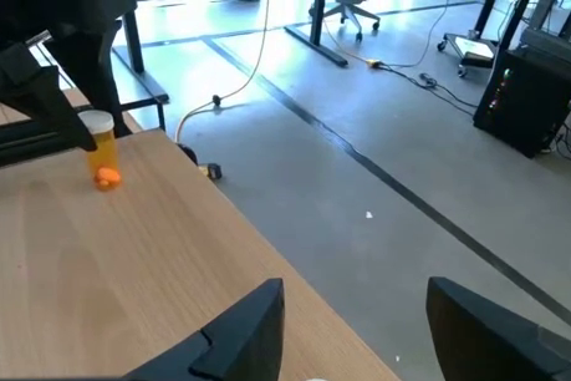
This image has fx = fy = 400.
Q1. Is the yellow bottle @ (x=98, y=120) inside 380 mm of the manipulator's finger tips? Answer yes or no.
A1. yes

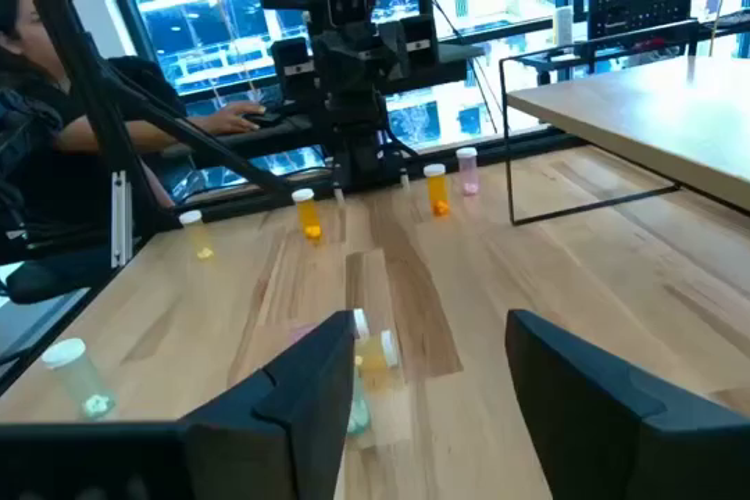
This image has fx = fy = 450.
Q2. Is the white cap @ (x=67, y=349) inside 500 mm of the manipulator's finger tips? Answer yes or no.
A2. yes

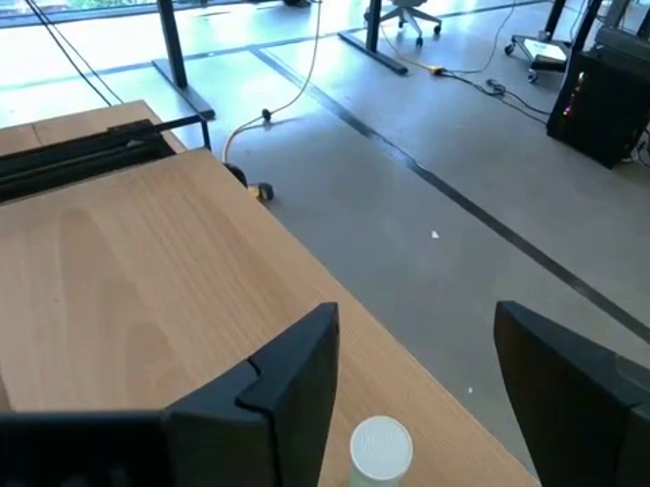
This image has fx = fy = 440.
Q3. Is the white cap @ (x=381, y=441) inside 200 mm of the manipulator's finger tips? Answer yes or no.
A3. yes

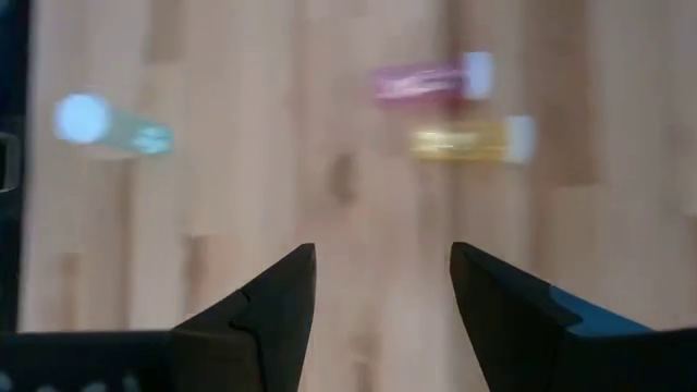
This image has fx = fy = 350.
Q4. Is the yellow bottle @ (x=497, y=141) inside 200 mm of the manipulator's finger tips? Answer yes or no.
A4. yes

